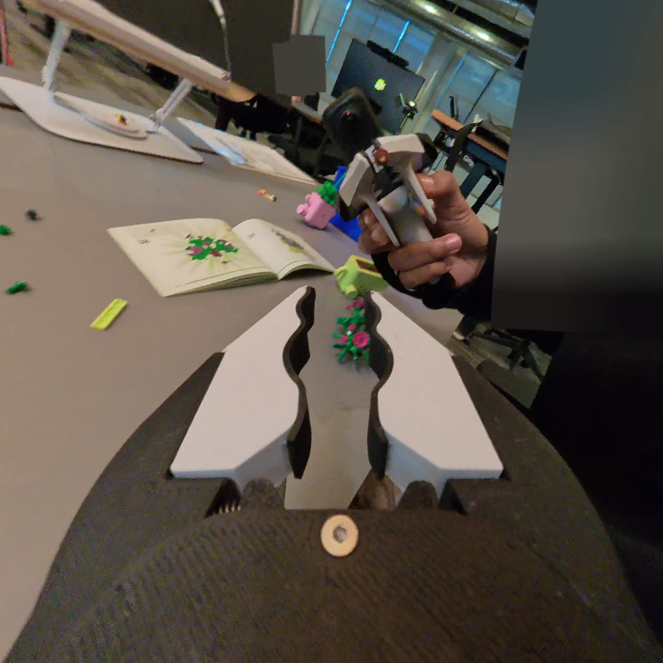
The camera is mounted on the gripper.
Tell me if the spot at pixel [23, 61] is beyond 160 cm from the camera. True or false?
True
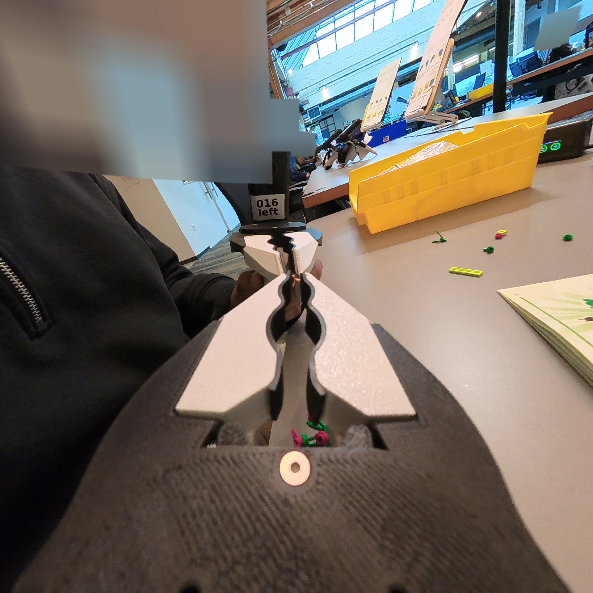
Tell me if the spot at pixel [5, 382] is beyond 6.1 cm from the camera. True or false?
True
